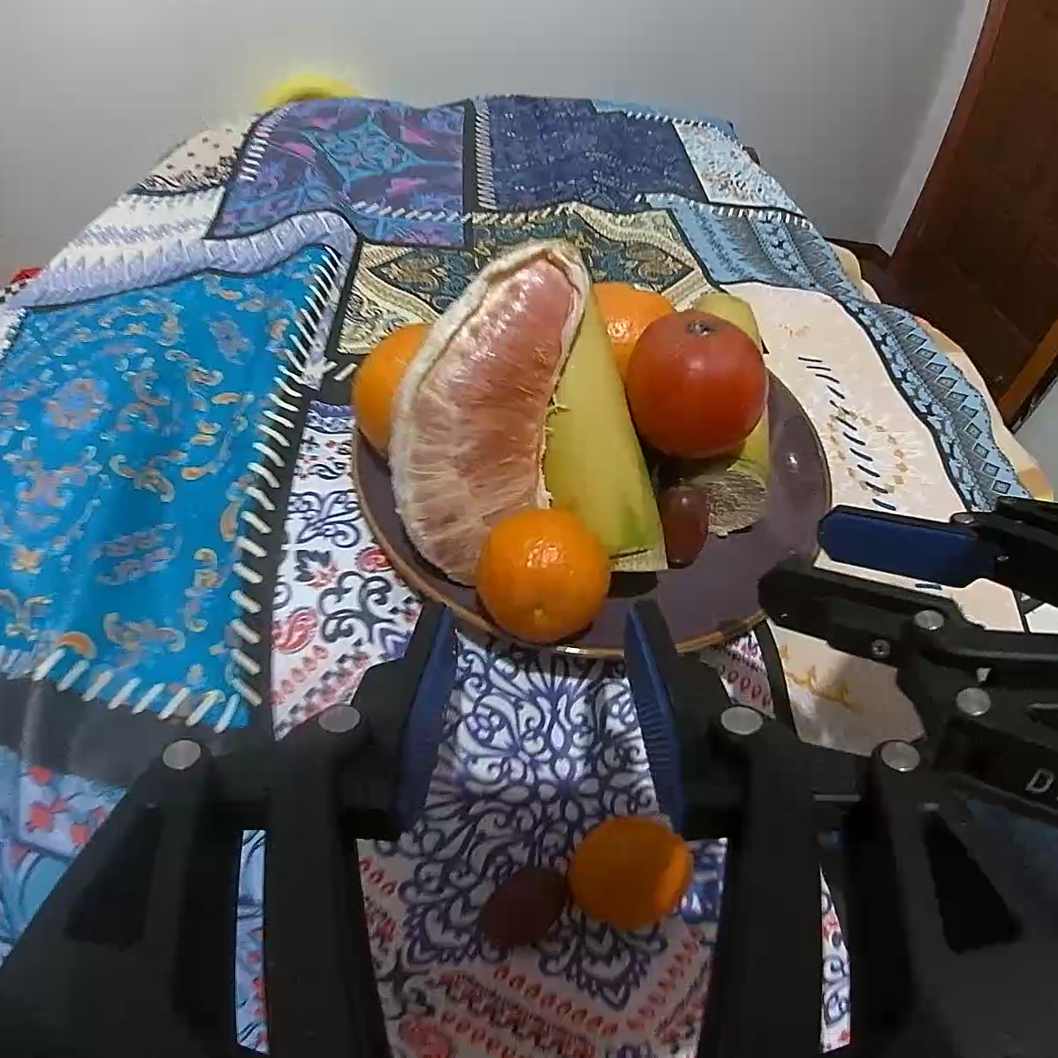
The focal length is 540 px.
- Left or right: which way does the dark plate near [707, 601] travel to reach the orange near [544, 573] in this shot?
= left
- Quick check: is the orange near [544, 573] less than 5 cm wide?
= Yes.
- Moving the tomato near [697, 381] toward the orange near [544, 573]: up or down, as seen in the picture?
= down
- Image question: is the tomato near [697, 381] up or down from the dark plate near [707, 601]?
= up
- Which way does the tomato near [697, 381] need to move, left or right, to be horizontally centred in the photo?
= left
